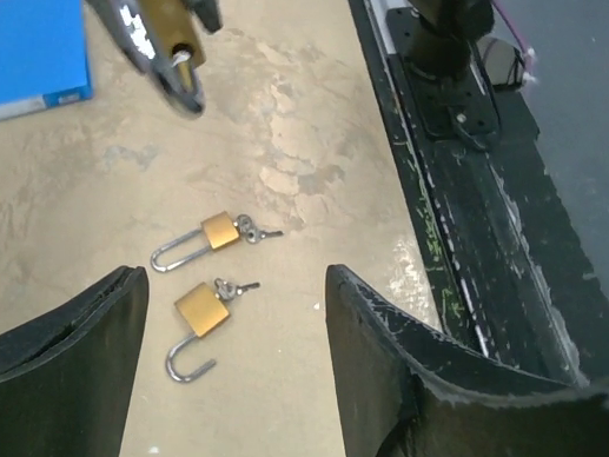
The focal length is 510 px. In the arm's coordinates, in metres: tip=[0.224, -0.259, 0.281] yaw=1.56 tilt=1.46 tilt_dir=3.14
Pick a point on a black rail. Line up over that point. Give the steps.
Black rail: at (461, 212)
Where the gripper would land: (274, 443)
Error right in the image ≈ 0.173 m
Error up in the image ≈ 0.187 m
Image right, in the arm's axes = (cos(yaw), sin(yaw)) = (cos(1.56), sin(1.56)) = (0.011, 1.000)
Image up, in the arm's axes = (-sin(yaw), cos(yaw)) = (-1.000, 0.011)
Move = error right × image right + error up × image up = 0.173 × (0.011, 1.000) + 0.187 × (-1.000, 0.011) = (-0.185, 0.175) m
Target = tip + move = (0.224, -0.259) + (-0.185, 0.175) = (0.039, -0.084) m
Length of the move = √((-0.185)² + 0.175²) = 0.255 m
Lined up before moving (within 0.02 m)? 0.255 ≥ 0.02, so no
